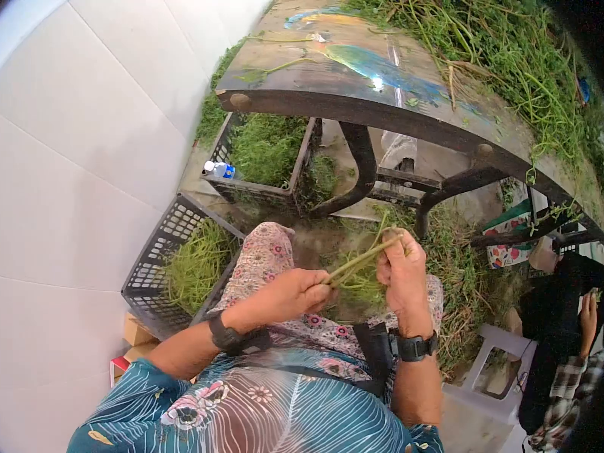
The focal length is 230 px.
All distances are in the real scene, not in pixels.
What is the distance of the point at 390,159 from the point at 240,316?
1.882ft

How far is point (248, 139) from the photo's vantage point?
84.5 cm

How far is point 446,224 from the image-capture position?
0.897 m

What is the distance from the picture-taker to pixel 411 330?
25.1cm

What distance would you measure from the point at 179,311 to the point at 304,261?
23.23 inches

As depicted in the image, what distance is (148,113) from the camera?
2.481 feet

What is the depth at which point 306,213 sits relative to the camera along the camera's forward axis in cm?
97.3

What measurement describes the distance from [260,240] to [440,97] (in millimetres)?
419

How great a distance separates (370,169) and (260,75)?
1.106 ft

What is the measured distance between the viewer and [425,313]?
0.247m

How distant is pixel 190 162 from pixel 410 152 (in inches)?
40.58

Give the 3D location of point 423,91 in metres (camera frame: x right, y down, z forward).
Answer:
(0.161, -0.173, 0.232)

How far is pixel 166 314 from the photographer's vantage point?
770mm

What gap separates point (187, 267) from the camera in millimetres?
755

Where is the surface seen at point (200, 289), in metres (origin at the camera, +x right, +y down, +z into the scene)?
(-0.368, 0.233, 0.774)

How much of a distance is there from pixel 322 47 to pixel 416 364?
1.495 feet

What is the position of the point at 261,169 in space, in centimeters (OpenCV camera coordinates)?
(-14.1, -20.3, 80.5)

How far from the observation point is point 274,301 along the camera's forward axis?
0.855ft
